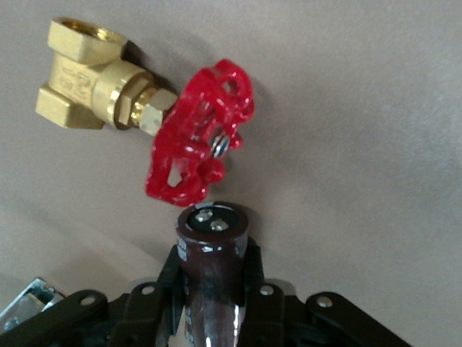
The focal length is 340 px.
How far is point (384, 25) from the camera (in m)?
0.12
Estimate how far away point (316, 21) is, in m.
0.12
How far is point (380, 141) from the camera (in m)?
0.13
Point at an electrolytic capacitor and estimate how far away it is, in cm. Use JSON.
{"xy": [212, 237], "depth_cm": 12.9}
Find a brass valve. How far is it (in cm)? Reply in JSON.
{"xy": [87, 73], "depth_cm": 11.1}
